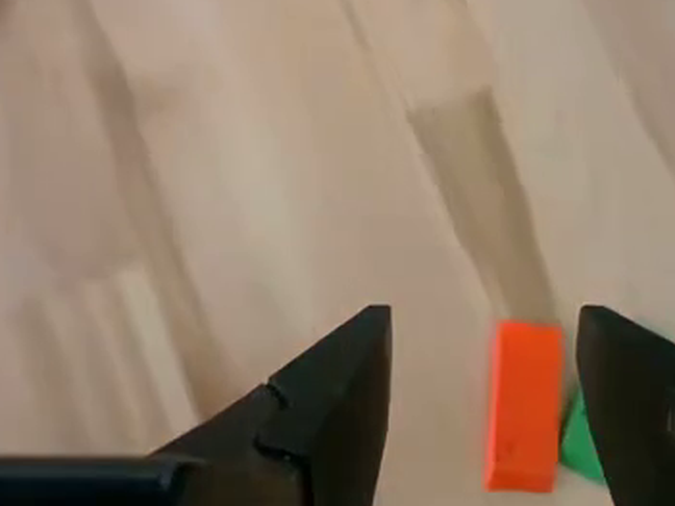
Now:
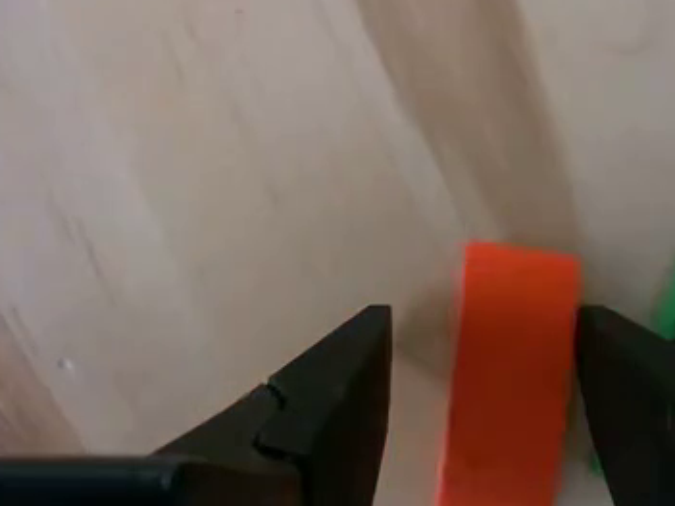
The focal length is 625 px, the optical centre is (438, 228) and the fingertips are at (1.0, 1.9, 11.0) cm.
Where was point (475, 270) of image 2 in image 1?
[505, 337]
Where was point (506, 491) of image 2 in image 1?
[529, 468]
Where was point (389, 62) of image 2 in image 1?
[454, 215]
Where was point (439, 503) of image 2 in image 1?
[490, 474]
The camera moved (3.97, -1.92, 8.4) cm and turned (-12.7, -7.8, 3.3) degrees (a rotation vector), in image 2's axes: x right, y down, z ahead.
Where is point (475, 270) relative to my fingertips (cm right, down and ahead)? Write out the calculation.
Match in image 1: (505, 337)
Lens distortion: small
Corrected for the turn = (505, 337) rotated by (12.7, 7.8, -3.3) degrees = (594, 192)
Parallax in x = 594 - 475 = 119 px
Pixels from centre = 594 - 438 = 156 px
Depth = (focal length × move right - pixels from centre × move ahead) / parallax = (625 × 3.97 - 156 × 8.4) / 119 = (2481.25 - 1310.4) / 119 = 1170.85 / 119 = 9.8 cm
Right of the camera = (x - centre x) × depth / focal length = (475 - 438) × 9.8 / 625 = 0.6 cm
Down from the camera = (y - centre y) × depth / focal length = (270 - 228) × 9.8 / 625 = 0.7 cm
From the fingertips = (right, down, depth) - fingertips = (0.6, 0.7, 9.8) - (1.0, 1.9, 11.0) = (-0.4, -1.2, -1.2) cm
Between the fingers? maybe
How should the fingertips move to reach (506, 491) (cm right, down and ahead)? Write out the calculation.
Match in image 1: (529, 468)
Lens distortion: small
Corrected for the turn = (529, 468) rotated by (12.7, 7.8, -3.3) degrees = (620, 316)
Parallax in y = 316 - 491 = -175 px
Pixels from centre = 316 - 228 = 88 px
Depth = (focal length × move down - pixels from centre × move ahead) / parallax = (625 × (-1.92) - 88 × 8.4) / (-175) = (-1200 - 739.2) / (-175) = -1939.2 / (-175) = 11.1 cm
Right of the camera = (x - centre x) × depth / focal length = (506 - 438) × 11.1 / 625 = 1.2 cm
Down from the camera = (y - centre y) × depth / focal length = (491 - 228) × 11.1 / 625 = 4.7 cm
From the fingertips = (right, down, depth) - fingertips = (1.2, 4.7, 11.1) - (1.0, 1.9, 11.0) = (0.2, 2.8, 0.1) cm
Between the fingers? no
